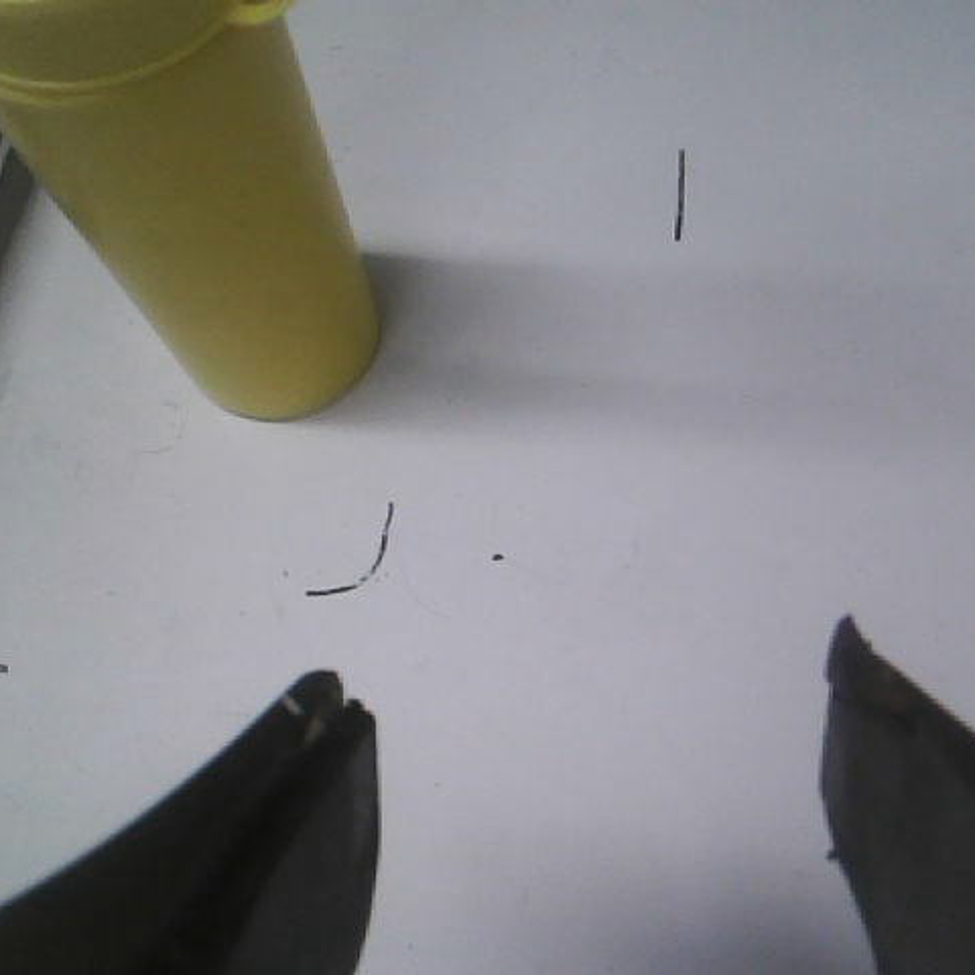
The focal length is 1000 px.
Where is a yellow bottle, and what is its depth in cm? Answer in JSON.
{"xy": [159, 112], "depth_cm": 19.3}
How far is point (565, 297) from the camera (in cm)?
33.5
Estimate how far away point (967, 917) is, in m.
0.078
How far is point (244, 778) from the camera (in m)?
0.087
